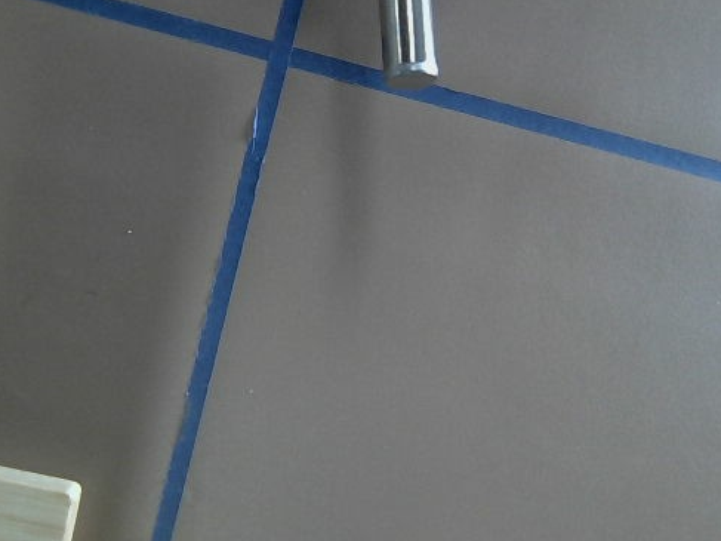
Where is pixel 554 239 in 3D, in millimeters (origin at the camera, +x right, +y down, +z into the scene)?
(101, -16, 359)

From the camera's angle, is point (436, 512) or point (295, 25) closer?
point (295, 25)

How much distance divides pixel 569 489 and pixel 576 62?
0.225 m

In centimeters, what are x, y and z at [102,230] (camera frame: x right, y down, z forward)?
(-12.9, -2.0, 34.0)

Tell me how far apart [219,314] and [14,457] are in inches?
4.97

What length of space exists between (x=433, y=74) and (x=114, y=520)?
27.5 centimetres

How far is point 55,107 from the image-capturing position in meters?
0.332

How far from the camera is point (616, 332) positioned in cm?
36.6

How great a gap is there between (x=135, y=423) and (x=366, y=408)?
4.66 inches

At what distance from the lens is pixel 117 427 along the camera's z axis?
349 mm

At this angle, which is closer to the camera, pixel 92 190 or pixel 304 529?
pixel 92 190

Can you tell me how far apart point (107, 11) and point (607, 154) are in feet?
0.861

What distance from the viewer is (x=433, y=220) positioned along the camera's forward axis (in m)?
0.353

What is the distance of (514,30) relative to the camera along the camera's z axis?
1.140 feet

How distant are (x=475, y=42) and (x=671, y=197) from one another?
0.131 m

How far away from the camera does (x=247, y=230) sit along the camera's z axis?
346 millimetres

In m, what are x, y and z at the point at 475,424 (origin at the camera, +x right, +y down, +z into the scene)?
(0.061, 0.081, 0.364)

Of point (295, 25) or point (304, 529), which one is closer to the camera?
point (295, 25)

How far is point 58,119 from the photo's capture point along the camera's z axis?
1.093 feet

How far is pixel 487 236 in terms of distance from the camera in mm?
356

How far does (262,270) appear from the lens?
1.142ft
